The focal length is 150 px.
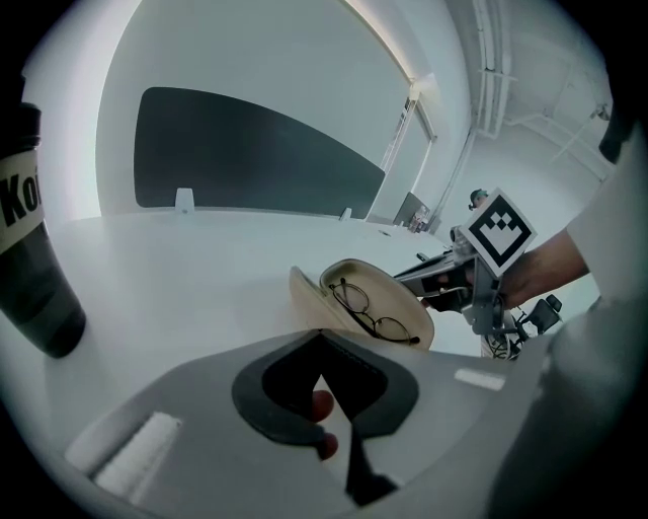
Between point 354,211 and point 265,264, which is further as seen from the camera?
point 354,211

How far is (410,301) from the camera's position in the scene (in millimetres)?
175

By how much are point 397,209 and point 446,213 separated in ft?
5.206

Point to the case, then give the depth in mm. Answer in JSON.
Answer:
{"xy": [405, 316], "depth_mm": 173}

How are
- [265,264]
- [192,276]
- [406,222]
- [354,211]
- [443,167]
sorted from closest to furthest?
[192,276]
[265,264]
[354,211]
[406,222]
[443,167]

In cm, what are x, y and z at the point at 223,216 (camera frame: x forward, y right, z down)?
(31.0, -22.5, -9.1)

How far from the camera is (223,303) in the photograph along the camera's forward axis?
15.2 cm

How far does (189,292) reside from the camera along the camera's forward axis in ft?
0.470

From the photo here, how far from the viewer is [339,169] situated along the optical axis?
456 millimetres

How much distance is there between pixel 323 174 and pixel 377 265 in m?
0.307

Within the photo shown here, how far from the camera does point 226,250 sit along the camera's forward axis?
22.6 centimetres

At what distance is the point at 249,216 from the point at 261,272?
20.3 cm

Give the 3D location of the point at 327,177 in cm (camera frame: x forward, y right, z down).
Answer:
(45.0, 1.8, -24.6)

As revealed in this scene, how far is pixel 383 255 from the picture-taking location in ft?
1.437

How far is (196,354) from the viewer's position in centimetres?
9.9

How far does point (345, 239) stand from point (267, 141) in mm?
323

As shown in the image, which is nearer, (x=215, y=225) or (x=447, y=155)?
(x=215, y=225)

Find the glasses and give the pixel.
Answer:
(350, 297)

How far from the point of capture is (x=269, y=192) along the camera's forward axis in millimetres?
373
